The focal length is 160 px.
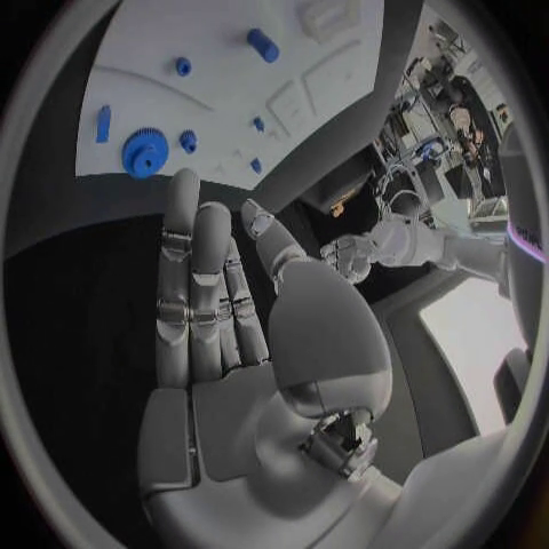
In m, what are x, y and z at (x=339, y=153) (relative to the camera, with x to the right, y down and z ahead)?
(0.259, -0.364, 0.481)

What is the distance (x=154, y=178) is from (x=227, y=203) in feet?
0.751

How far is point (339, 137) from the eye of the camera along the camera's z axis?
37.1 cm

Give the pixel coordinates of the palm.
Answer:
(223, 309)

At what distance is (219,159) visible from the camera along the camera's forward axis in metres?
0.233

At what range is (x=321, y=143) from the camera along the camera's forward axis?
366 mm

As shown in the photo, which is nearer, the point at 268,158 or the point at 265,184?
the point at 268,158

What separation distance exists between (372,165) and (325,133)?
114.2 cm

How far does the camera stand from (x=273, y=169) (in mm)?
381

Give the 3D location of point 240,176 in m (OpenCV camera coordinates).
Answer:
(-0.068, -0.177, 0.318)

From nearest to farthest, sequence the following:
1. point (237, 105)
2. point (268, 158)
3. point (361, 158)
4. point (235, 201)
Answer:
point (237, 105), point (268, 158), point (235, 201), point (361, 158)

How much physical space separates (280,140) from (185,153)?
19.2 cm

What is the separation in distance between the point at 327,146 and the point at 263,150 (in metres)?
0.253

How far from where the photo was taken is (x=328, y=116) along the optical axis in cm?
25.7

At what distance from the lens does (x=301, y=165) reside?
1.438ft

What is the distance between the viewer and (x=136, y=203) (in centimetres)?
18.9

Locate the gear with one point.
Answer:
[144,152]

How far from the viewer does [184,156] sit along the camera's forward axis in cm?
18.1

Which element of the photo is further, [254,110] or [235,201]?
[235,201]
